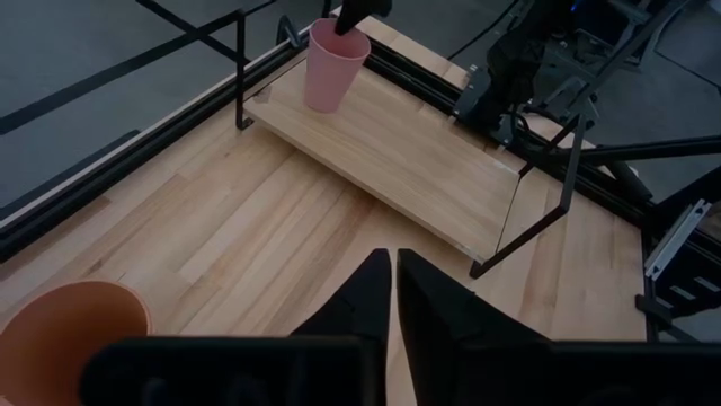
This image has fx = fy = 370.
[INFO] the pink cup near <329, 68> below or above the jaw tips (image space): above
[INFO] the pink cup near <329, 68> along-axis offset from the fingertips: 41 cm
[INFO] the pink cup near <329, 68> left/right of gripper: left
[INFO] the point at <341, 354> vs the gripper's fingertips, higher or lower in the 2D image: lower
